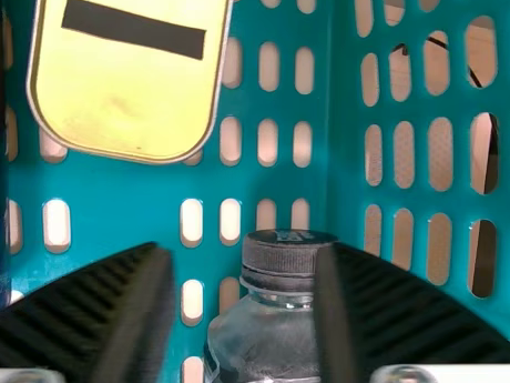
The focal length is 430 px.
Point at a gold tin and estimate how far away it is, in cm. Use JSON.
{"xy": [131, 29], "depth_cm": 12.4}
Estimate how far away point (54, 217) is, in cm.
17.0
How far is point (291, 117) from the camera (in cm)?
20.1
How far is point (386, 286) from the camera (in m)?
0.10
